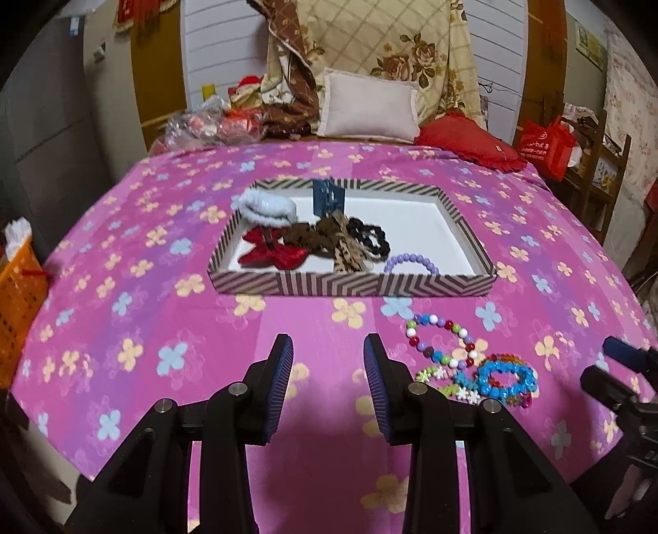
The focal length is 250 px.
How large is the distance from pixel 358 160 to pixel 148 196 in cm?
51.3

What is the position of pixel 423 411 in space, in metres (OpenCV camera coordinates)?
(0.028, 0.041, 0.065)

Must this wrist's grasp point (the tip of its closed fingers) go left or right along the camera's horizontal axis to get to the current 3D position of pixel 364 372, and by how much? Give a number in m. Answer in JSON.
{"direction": "right", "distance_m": 0.031}

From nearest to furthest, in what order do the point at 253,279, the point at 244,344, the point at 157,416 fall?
the point at 157,416
the point at 244,344
the point at 253,279

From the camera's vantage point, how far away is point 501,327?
23.9 cm

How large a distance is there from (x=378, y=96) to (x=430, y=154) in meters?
0.466

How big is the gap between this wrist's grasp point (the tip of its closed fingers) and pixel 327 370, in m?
0.096

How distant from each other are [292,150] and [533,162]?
1.178 metres

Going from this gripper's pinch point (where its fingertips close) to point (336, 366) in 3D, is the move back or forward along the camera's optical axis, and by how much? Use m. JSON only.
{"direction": "forward", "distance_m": 0.086}

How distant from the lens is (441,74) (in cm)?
73.8

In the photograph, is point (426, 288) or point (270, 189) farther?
point (270, 189)

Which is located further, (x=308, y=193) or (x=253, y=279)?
(x=308, y=193)

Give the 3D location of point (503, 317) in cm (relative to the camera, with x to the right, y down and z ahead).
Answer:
(20.9, 5.0, 24.9)

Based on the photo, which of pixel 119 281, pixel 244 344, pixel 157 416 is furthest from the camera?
pixel 119 281

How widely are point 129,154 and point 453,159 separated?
68.22 inches

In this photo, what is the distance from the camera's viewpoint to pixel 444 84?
769mm

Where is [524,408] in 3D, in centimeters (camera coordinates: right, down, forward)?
(19.3, 13.1, 16.7)

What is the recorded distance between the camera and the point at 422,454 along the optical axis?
0.049 m

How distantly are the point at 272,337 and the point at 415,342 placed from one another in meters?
0.137

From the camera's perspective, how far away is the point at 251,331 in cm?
24.1

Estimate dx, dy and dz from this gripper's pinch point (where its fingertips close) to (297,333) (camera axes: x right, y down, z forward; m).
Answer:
(-0.031, 0.021, 0.110)

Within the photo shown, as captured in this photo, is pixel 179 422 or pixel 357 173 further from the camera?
pixel 357 173

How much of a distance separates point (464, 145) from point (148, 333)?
0.943 meters

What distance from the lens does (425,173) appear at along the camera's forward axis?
54.0cm

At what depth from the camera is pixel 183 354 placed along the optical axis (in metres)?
0.216

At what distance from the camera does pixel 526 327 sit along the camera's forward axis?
23.5cm

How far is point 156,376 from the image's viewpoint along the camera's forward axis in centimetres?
19.5
